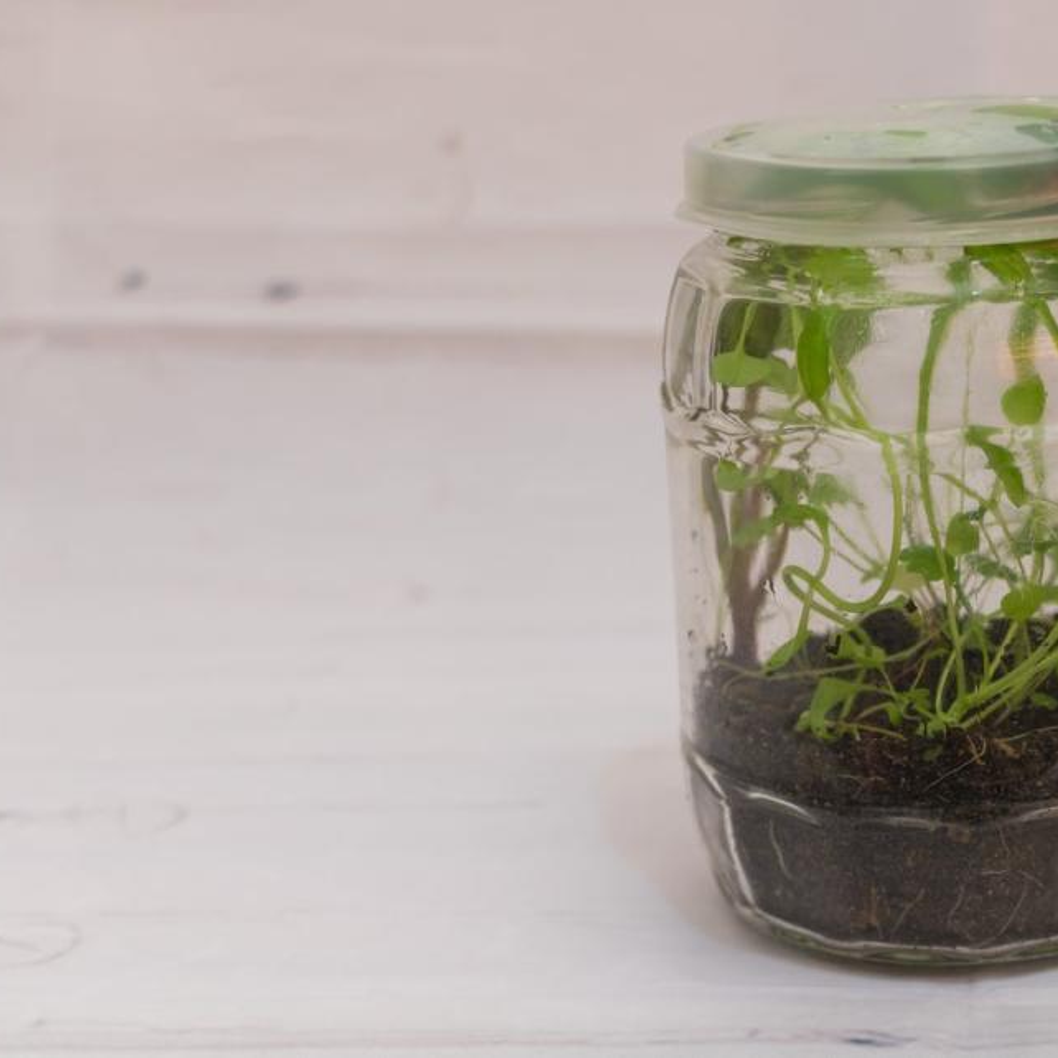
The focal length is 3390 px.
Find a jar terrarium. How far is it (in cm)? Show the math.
Position in the image: (946, 526)
Opposite edges: (933, 104), (959, 961)
Size in the image = sqrt((959 - 933)^2 + (961 - 104)^2) = 857 px
Actual size ≈ 13.9 cm
Depth = focal length * actual size / size in the image = 3390 * 13.9 / 857 = 55.0 cm
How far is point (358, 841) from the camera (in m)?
0.627
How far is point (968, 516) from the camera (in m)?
0.545
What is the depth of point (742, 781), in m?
0.563
